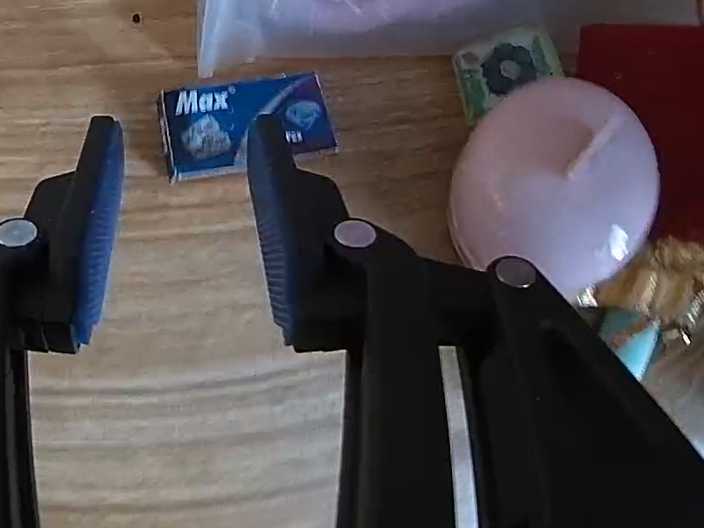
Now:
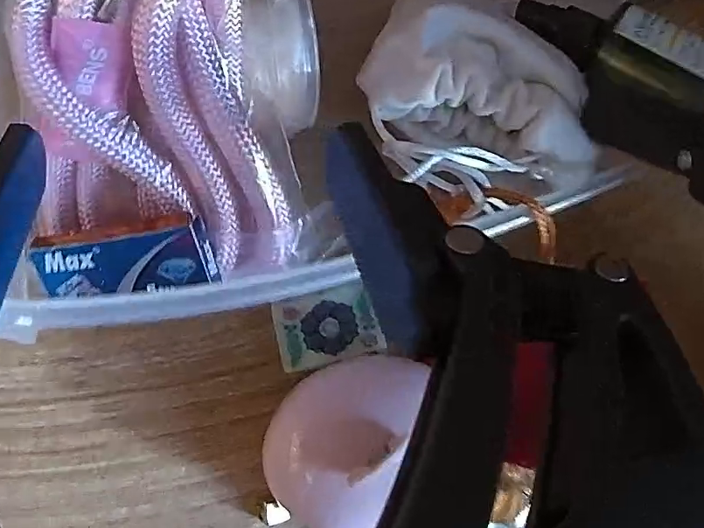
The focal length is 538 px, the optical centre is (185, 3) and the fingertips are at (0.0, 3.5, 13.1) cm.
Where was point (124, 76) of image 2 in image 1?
out of view
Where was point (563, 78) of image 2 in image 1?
out of view
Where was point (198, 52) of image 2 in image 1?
out of view
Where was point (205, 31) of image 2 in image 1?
out of view
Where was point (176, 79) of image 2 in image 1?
out of view
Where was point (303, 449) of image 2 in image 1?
[507, 158]
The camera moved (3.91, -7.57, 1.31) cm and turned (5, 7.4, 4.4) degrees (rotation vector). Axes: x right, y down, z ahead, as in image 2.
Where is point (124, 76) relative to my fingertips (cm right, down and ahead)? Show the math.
Same point in image 1: out of view, so can't triangulate
Estimated depth: about 13.9 cm
Right of the camera = (x - centre x) * depth / focal length = (124 - 185) * 13.9 / 538 = -1.6 cm
Down from the camera = (y - centre y) * depth / focal length = (76 - 3) * 13.9 / 538 = 1.9 cm
Offset = (right, down, depth) - fingertips = (-1.6, 1.9, 13.9) - (0.0, 3.5, 13.1) = (-1.6, -1.6, 0.8) cm
If I closed now, would that point be between the fingertips? maybe
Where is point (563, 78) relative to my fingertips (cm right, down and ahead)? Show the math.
Same point in image 1: out of view, so can't triangulate
Estimated depth: about 13.7 cm
Right of the camera: about 11.9 cm
Down from the camera: about 2.4 cm
Offset = (right, down, depth) - fingertips = (11.9, 2.4, 13.7) - (0.0, 3.5, 13.1) = (11.9, -1.1, 0.6) cm
If I closed now, would that point be between the fingertips? no
